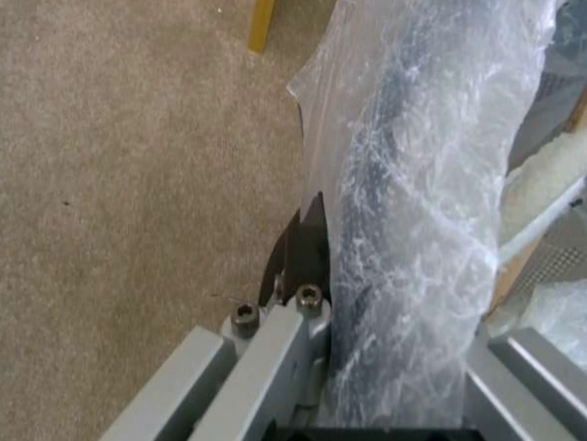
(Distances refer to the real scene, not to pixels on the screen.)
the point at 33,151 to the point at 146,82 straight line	5 in
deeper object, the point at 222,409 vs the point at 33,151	The point at 33,151
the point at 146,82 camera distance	17 in
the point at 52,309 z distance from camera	12 in
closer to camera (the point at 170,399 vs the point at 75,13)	The point at 170,399
